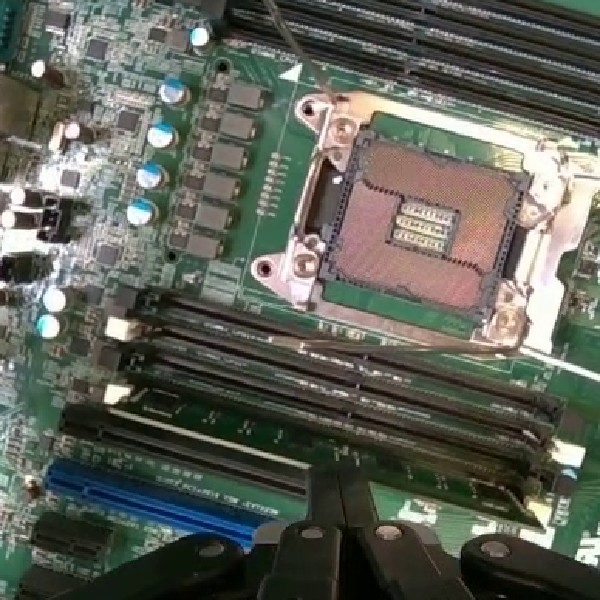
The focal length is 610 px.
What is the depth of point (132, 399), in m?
0.19
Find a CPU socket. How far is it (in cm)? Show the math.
Pixel: (463, 237)
Edge pixels: (302, 193), (557, 264)
Span in pixels = √((557 − 302)² + (264 − 193)²) = 265 px
True span ≈ 8.5 cm
Depth = focal length × true span ÷ span in pixels = 610 × 8.5 ÷ 265 = 19.6 cm
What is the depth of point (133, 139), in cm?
20.8
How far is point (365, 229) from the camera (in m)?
0.20
